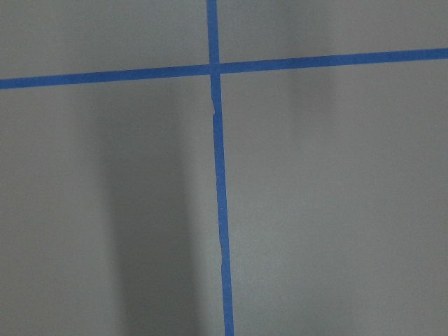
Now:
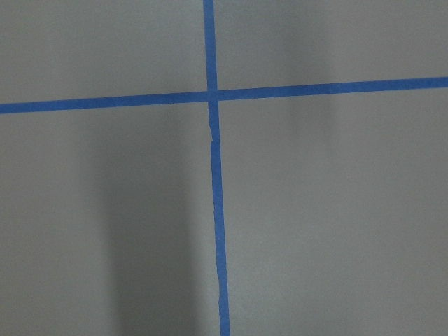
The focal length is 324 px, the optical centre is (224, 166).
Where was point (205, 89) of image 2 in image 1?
[207, 62]
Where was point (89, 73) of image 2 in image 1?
[93, 47]
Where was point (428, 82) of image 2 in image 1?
[428, 54]
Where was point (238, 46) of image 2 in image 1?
[239, 19]
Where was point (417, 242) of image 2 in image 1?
[413, 211]
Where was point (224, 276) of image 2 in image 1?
[226, 244]
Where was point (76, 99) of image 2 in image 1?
[81, 73]
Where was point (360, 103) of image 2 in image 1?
[359, 75]
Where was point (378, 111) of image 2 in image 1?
[377, 83]
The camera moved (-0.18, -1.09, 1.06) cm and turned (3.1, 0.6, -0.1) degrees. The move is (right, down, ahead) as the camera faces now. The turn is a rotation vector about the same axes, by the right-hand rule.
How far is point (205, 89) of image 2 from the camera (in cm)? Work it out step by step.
Same point in image 1: (207, 62)
Lens distortion: small
With the camera's turn undone = (207, 62) rotated by (-3.1, -0.6, 0.1) degrees = (204, 81)
Parallax in y = 81 − 89 = -8 px, too small to triangulate
Depth by eye ≈ 32.3 cm
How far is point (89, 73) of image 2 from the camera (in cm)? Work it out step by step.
Same point in image 1: (93, 47)
Lens distortion: small
With the camera's turn undone = (93, 47) rotated by (-3.1, -0.6, 0.1) degrees = (92, 66)
Parallax in y = 66 − 73 = -7 px, too small to triangulate
Depth by eye ≈ 32.6 cm
